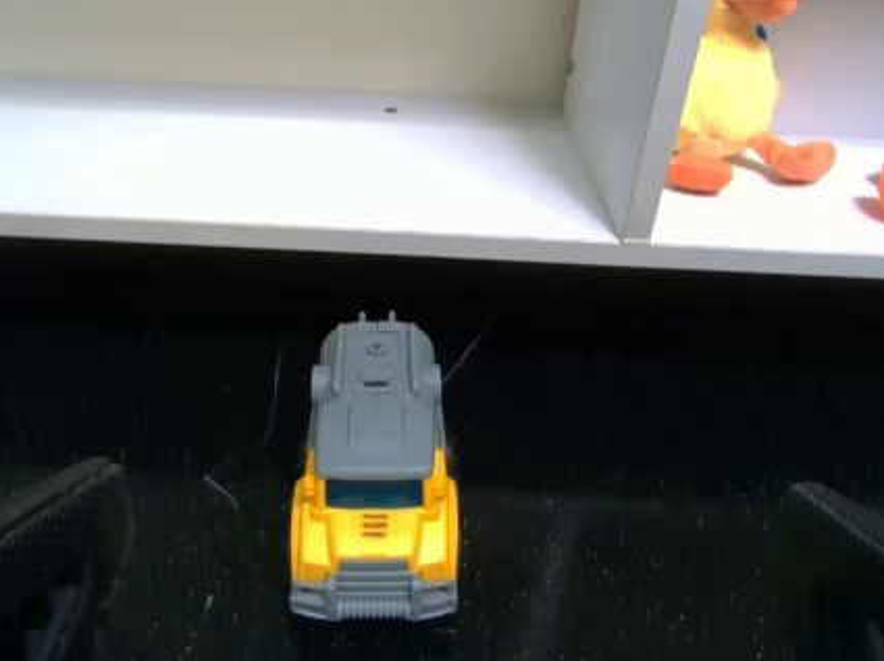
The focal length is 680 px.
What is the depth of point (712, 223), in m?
0.31
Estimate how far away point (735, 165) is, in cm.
36.8
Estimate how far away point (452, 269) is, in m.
0.45
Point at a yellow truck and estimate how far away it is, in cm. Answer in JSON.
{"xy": [377, 491], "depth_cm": 22.1}
